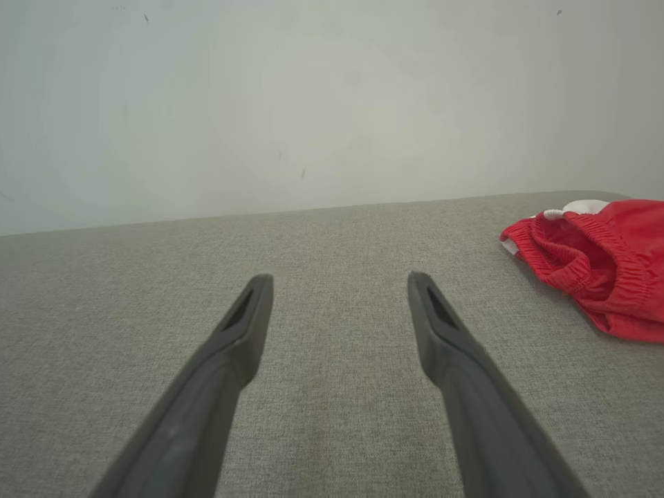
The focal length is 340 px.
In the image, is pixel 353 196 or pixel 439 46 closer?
pixel 439 46

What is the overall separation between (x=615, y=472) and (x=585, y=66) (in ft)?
1.747

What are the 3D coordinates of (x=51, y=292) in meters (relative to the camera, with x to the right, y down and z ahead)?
(-0.254, 0.039, 0.313)

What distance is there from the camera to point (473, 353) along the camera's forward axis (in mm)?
73

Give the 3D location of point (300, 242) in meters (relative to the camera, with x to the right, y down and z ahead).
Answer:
(-0.031, -0.007, 0.343)

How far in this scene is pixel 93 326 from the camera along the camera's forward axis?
0.264 metres

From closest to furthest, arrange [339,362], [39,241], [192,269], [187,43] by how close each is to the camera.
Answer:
1. [339,362]
2. [192,269]
3. [39,241]
4. [187,43]

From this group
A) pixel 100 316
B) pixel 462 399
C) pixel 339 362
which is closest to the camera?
pixel 462 399

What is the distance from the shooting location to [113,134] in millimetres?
573

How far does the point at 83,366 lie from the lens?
0.229 meters

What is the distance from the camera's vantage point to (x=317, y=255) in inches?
12.40

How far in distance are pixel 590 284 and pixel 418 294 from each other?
0.584 feet

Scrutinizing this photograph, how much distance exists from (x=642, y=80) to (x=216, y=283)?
625 mm

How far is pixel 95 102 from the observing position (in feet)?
1.813

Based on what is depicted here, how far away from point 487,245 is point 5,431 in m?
0.373

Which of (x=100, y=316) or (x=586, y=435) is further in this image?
(x=100, y=316)

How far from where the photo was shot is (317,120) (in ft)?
1.751

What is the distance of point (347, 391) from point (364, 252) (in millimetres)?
148

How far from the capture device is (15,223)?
0.668 m

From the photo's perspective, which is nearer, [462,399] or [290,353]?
[462,399]

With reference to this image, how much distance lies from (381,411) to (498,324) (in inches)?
4.00

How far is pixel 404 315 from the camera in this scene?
0.233 m

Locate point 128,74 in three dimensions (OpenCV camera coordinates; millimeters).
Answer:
(-300, -258, 529)
